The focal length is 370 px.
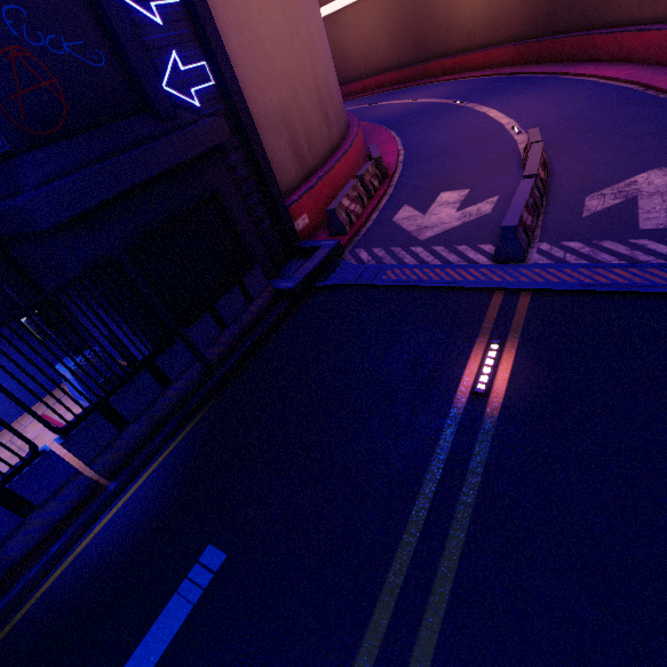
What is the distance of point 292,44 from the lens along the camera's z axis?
12.4m

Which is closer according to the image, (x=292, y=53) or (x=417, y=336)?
(x=417, y=336)

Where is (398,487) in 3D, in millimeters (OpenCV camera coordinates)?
(853, 2011, 4677)

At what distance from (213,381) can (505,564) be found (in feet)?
19.1

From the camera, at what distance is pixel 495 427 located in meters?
4.90

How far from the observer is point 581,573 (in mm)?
3411

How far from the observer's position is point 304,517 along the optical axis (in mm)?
4767

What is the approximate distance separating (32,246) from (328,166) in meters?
9.57

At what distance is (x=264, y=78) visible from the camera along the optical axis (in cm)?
1100

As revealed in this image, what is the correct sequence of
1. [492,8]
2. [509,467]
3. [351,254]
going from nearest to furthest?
[509,467] < [351,254] < [492,8]

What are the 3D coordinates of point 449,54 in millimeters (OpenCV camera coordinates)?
(10266, -24612, 32603)

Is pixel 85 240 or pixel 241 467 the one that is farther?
pixel 85 240

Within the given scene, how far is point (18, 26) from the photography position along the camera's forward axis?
5.93 meters

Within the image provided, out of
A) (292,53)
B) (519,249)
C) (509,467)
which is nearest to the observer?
(509,467)

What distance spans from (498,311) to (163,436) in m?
6.51

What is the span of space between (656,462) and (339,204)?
9.69 metres

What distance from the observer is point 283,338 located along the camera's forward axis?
826 centimetres

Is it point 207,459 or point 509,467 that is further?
point 207,459

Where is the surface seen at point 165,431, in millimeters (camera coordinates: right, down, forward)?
(-3028, 1789, 6693)

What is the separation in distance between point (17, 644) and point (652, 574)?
287 inches

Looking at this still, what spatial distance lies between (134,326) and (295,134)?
864cm

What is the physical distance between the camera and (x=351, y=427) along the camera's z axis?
5688mm

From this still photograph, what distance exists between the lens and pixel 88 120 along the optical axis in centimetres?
678
